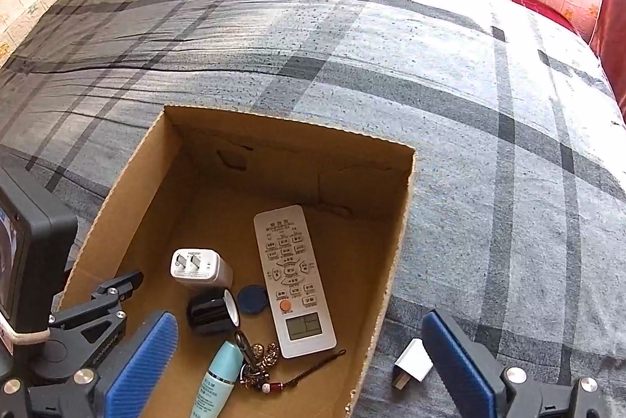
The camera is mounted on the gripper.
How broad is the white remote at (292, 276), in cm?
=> Roughly 4.8 cm.
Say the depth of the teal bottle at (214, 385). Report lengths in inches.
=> Roughly 8.5 in.
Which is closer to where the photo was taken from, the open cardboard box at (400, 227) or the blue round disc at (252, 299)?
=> The open cardboard box.
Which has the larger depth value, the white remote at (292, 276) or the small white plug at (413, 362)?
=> The white remote.
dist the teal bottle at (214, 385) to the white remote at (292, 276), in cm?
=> Roughly 11.5 cm.
